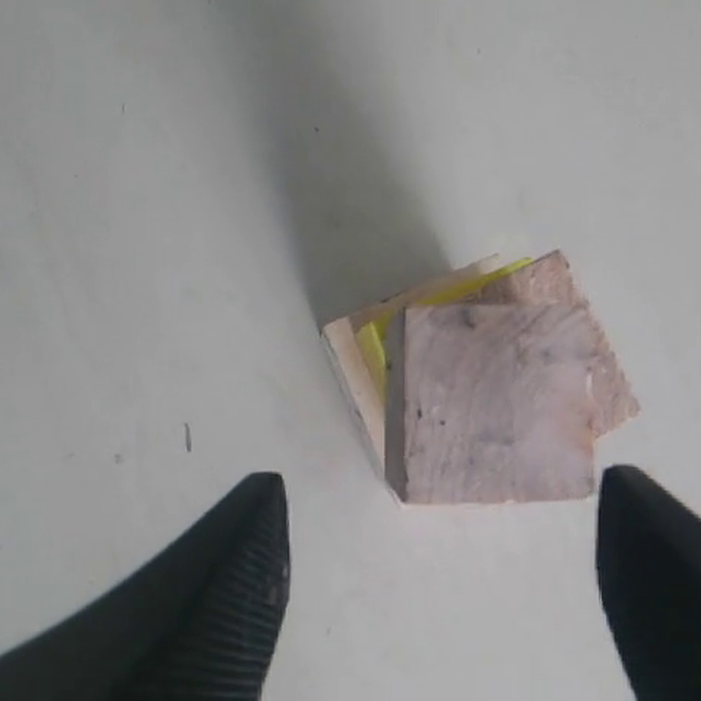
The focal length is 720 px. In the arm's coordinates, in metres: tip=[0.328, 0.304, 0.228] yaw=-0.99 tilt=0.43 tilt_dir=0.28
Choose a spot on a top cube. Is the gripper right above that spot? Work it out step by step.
Top cube: at (495, 402)
Spot straight below the gripper: (426, 499)
Offset right in the picture ≈ 0.013 m
Offset up in the picture ≈ 0.019 m
Picture right, in the arm's axes = (cos(yaw), sin(yaw)) = (cos(-0.99), sin(-0.99)) = (0.549, -0.836)
Picture up, in the arm's axes = (-sin(yaw), cos(yaw)) = (0.836, 0.549)
Move = offset right × picture right + offset up × picture up = 0.013 × (0.549, -0.836) + 0.019 × (0.836, 0.549) = (0.023, 0.000) m
Target = tip + move = (0.328, 0.304) + (0.023, 0.000) = (0.351, 0.304) m
Length of the move = √(0.023² + 0.000²) = 0.023 m
Lined up (within 0.02 m)? 0.023 ≥ 0.02, so no
